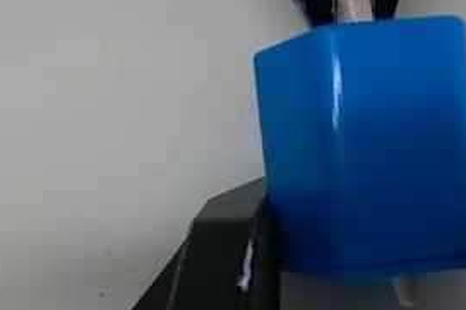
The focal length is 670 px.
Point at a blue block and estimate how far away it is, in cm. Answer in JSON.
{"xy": [376, 110], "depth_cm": 8.0}
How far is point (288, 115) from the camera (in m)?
0.086
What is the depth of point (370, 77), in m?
0.081
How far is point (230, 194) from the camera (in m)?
0.090
